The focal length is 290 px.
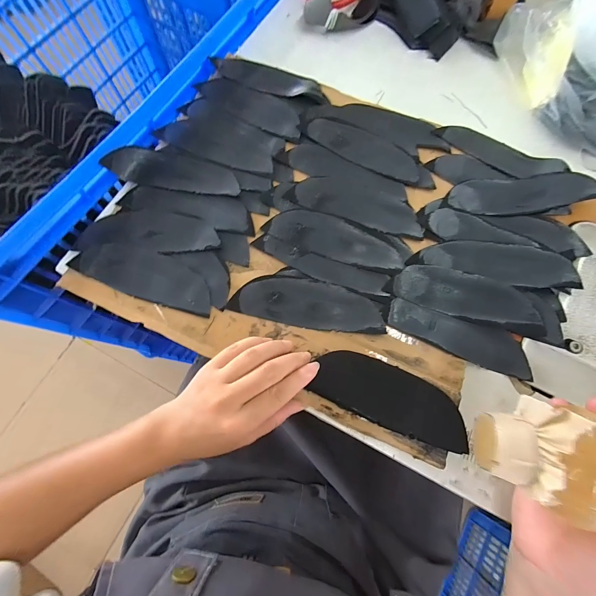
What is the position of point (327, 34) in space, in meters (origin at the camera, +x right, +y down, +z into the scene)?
(0.041, -0.366, 0.406)

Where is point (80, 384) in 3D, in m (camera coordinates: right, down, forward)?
(-0.737, 0.295, 0.993)

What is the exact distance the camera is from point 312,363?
25.5 centimetres

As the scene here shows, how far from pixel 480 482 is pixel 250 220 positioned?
324 millimetres

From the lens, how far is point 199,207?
31.0cm

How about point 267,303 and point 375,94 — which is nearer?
point 267,303

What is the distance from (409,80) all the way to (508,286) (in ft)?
0.976

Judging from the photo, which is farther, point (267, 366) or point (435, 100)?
point (435, 100)

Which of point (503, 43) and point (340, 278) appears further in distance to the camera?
point (503, 43)

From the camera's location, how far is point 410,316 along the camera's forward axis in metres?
0.284

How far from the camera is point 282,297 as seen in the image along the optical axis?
289 mm

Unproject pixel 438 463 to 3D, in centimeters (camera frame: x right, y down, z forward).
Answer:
(12.0, 14.2, 25.0)

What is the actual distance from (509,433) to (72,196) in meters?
0.428

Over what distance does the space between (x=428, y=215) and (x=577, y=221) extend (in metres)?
0.147

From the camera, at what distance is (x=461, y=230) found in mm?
307

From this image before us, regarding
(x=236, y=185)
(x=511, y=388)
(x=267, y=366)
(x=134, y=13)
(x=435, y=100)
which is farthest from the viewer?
(x=134, y=13)

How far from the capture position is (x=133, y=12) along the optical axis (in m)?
0.682

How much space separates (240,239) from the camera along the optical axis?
0.305 meters

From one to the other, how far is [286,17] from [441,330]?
0.480 m

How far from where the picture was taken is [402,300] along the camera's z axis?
289 millimetres

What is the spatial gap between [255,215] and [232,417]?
20.1cm

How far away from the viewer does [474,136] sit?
354 millimetres

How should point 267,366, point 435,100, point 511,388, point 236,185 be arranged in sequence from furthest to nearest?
point 435,100, point 236,185, point 511,388, point 267,366
